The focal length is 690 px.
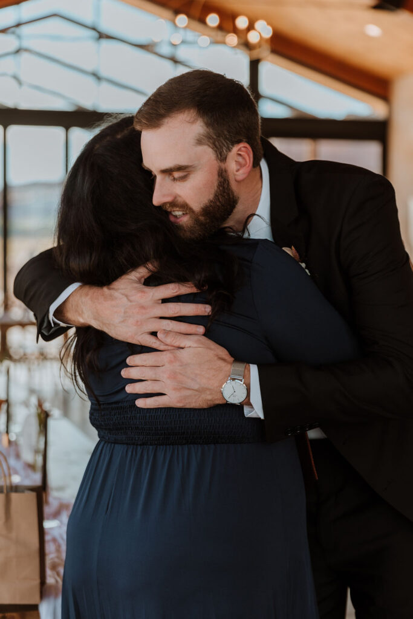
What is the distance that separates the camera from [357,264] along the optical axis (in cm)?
152

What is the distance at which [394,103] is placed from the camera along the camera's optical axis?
34.2 ft

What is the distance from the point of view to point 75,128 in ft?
32.9

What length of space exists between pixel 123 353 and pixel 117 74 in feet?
30.4

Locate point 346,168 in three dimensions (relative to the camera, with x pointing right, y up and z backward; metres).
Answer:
(0.34, 0.34, -1.69)

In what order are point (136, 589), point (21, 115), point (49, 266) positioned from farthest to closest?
point (21, 115), point (49, 266), point (136, 589)

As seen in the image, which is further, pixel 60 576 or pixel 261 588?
pixel 60 576

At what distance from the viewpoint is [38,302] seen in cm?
165

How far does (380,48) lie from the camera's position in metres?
9.70

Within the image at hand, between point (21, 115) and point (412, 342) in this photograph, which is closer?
point (412, 342)

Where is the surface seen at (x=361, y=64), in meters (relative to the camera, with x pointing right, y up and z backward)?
(2.32, 3.65, -10.32)

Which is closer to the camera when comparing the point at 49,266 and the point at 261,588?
the point at 261,588

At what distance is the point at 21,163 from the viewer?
10.1m

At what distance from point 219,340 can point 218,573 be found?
436mm

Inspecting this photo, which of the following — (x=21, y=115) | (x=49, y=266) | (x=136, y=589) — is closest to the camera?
(x=136, y=589)

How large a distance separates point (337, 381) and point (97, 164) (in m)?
0.66

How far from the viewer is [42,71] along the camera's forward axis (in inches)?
387

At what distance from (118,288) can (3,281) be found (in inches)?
358

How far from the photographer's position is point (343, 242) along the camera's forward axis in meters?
1.57

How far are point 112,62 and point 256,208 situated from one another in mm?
8923

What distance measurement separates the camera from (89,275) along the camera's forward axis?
149 cm

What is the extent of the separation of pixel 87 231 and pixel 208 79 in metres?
0.45

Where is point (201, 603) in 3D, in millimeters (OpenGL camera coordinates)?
(-9, -540, -1271)
